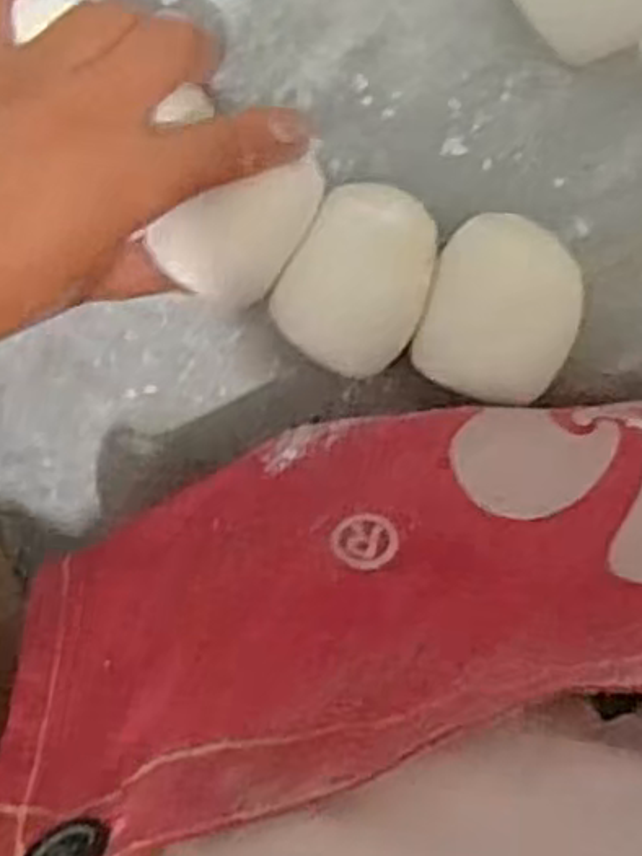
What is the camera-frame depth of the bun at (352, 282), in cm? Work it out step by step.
Opposite edges: (409, 194), (312, 364)
Actual size parallel to the image plane ≈ 6.9 cm
Size in the image = √((409 - 312)² + (364 - 194)²) = 196 px
Focal length ≈ 1050 px
Distance from the camera = focal length · actual size / size in the image = 1050 · 6.9 / 196 = 37.0 cm
